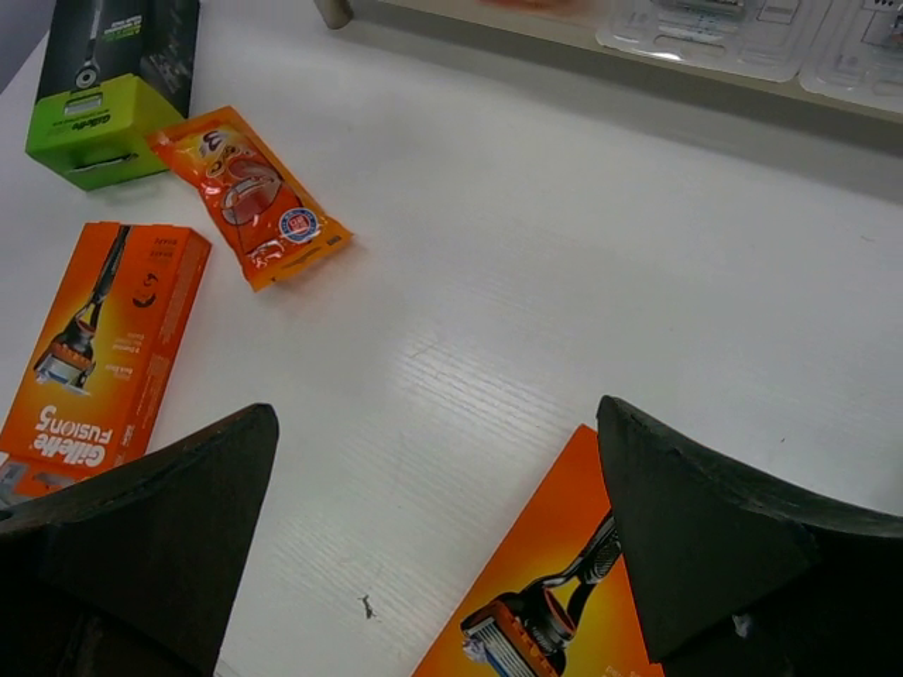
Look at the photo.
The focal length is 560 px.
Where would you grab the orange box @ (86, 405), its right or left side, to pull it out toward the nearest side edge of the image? Left.
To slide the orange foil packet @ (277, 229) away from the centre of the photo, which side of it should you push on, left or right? Right.
